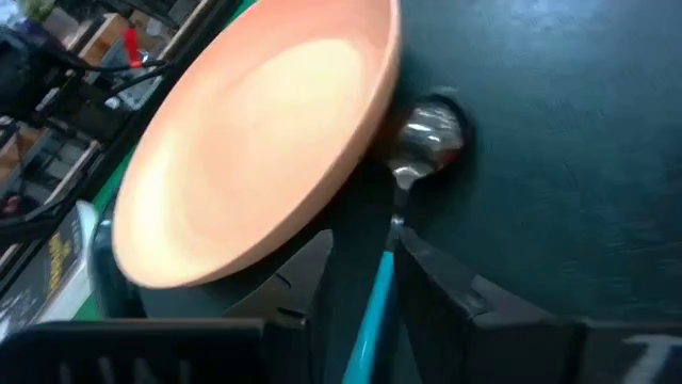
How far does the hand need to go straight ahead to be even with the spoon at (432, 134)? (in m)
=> That'd be 0.052 m.
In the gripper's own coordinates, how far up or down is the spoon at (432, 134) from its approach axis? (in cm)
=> Move the gripper 2.5 cm up.
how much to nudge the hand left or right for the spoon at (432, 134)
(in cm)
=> About 2.9 cm right, I think.
